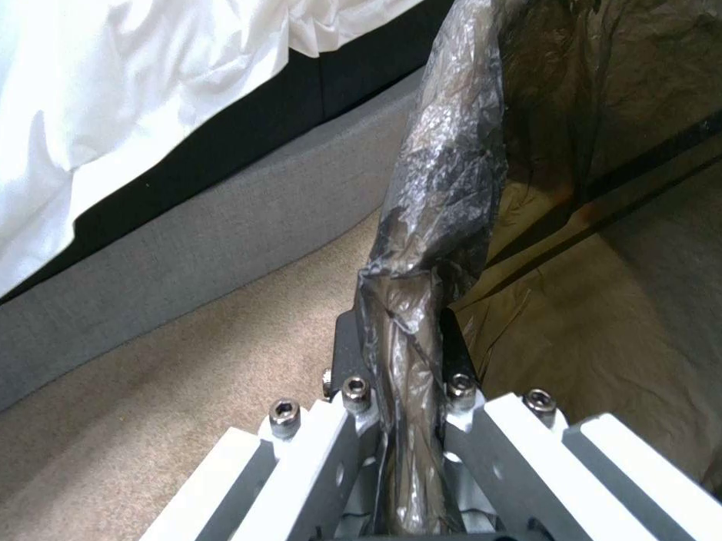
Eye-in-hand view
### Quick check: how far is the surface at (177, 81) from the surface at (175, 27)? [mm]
41

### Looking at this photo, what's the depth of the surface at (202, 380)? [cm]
54.2

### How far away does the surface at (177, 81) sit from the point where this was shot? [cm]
39.5

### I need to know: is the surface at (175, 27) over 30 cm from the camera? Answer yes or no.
Yes.

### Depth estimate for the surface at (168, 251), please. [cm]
54.3

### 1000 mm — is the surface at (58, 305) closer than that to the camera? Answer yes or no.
Yes.

